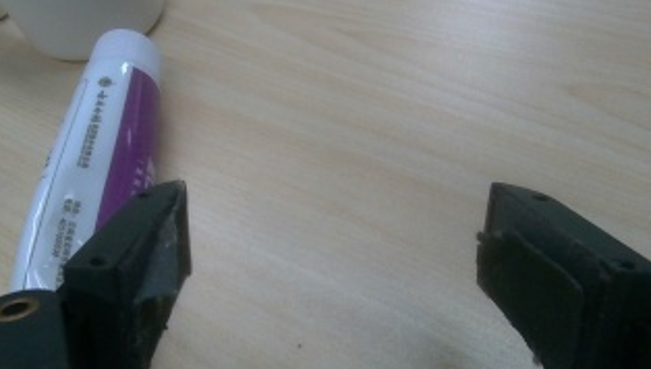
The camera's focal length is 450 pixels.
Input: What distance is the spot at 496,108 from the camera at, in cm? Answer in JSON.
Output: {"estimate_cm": 17.4}
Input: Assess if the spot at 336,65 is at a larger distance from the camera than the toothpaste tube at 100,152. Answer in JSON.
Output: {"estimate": true}
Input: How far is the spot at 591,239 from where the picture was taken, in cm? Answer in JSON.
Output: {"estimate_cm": 7.2}
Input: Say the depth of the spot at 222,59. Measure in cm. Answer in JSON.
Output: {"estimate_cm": 20.1}
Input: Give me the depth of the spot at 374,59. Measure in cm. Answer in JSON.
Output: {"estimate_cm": 19.4}
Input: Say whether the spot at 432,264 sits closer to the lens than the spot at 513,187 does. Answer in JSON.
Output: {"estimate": false}
